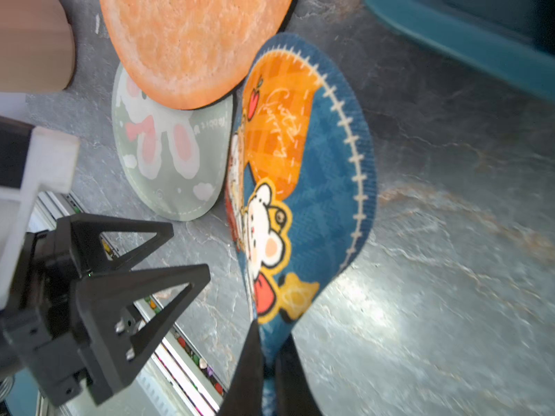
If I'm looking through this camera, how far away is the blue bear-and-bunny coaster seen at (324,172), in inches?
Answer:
2.5 inches
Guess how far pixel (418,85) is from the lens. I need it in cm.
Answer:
13.3 centimeters
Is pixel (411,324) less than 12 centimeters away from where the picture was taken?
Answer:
no
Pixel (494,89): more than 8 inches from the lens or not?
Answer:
no
